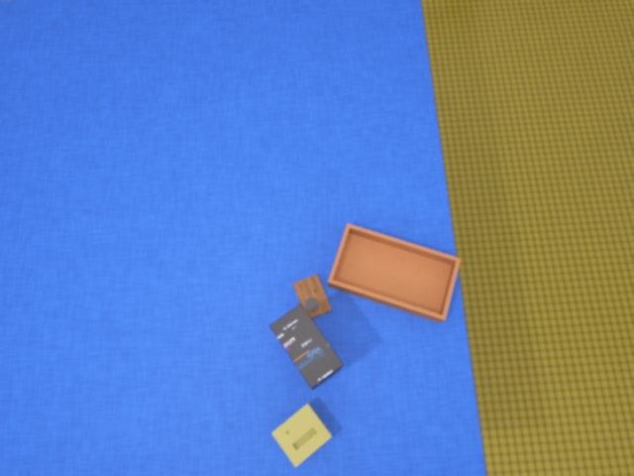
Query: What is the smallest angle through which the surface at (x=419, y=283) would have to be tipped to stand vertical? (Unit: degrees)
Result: 90 degrees
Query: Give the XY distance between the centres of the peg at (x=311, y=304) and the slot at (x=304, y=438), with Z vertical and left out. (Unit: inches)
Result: 8 inches
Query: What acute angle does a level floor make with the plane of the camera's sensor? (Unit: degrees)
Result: 18 degrees
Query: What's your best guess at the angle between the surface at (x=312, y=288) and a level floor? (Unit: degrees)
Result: 2 degrees
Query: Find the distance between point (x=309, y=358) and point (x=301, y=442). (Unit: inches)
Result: 7 inches
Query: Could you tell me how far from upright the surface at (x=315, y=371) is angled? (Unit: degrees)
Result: 90 degrees
